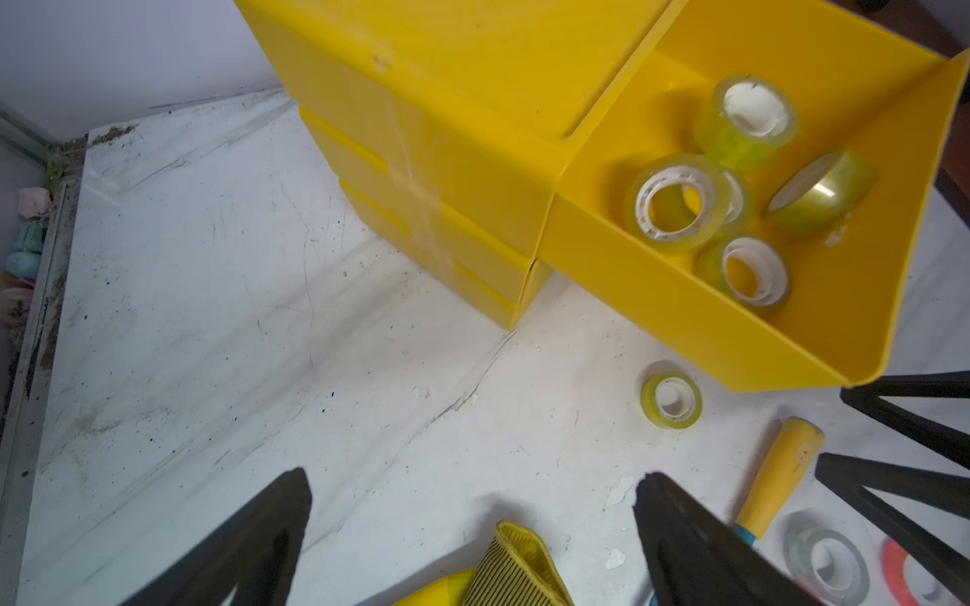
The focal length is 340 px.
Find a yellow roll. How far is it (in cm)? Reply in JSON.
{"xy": [672, 402], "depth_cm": 31.5}
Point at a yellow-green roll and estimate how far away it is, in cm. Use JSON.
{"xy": [745, 249], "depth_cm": 18.7}
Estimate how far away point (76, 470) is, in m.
0.307
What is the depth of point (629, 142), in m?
0.221
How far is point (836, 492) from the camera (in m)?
0.173
